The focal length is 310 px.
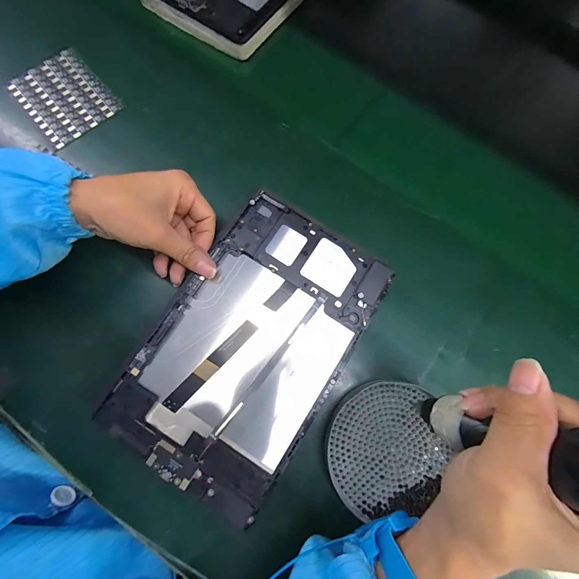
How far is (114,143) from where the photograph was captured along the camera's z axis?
33.2 centimetres

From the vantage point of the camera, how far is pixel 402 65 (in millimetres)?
826

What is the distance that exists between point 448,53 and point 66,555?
115.4 cm

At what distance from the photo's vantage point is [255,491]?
0.773 ft

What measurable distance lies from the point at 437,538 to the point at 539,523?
0.179 ft

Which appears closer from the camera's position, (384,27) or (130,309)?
(130,309)

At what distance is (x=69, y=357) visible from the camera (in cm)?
27.8

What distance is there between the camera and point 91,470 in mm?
255

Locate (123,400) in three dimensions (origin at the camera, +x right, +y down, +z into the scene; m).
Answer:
(-0.133, 0.088, 0.245)

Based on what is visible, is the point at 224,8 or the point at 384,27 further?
the point at 384,27

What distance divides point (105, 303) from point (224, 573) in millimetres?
262

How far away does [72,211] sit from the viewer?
225 mm

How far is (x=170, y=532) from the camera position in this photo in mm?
252

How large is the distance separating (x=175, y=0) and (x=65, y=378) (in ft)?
1.312

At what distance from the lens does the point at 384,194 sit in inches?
12.71

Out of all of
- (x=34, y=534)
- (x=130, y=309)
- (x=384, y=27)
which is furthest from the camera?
(x=384, y=27)

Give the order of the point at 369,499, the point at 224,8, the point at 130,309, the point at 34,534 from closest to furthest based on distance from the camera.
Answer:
1. the point at 34,534
2. the point at 369,499
3. the point at 130,309
4. the point at 224,8

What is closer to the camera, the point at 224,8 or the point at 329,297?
the point at 329,297

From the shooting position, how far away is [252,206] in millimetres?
282

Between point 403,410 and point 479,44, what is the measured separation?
0.953 metres

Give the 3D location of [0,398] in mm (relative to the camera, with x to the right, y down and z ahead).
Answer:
(-250, 94, 265)

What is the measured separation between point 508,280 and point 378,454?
0.206 meters

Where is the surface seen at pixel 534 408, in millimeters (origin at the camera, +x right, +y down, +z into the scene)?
(112, 54, 141)
